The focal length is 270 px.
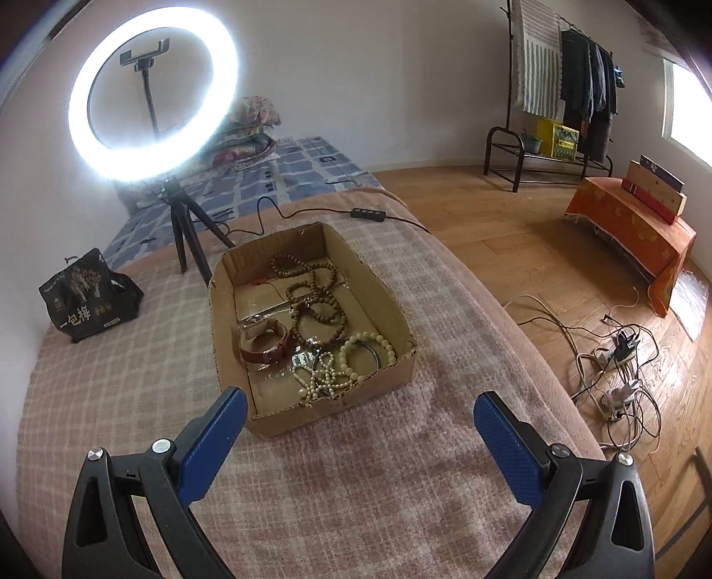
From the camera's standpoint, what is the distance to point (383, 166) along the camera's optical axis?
1.656m

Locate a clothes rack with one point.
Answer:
[565,85]

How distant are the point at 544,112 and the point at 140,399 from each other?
7.482ft

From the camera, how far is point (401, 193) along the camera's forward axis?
53.78 inches

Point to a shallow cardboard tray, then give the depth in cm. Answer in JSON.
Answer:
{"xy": [403, 372], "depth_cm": 23.2}

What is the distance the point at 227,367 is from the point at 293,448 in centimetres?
9.9

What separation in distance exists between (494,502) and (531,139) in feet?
6.507

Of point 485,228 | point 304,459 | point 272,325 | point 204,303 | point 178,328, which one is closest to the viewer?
point 304,459

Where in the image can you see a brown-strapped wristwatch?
[267,343]

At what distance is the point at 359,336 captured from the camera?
0.951ft

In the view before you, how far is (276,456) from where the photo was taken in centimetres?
22.0

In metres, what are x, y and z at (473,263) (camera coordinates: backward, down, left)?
(-0.914, -0.164, -0.412)

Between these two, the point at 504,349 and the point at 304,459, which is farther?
the point at 504,349

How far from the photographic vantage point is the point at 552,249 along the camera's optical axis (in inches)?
37.92

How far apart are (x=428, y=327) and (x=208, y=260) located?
0.415 m

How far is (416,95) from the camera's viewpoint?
1327 millimetres

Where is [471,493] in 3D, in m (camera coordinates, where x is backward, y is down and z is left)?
(-0.180, 0.156, -0.097)

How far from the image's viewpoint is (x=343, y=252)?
13.74 inches

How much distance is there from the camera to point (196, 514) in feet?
0.563

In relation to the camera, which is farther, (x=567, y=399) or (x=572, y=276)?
(x=572, y=276)
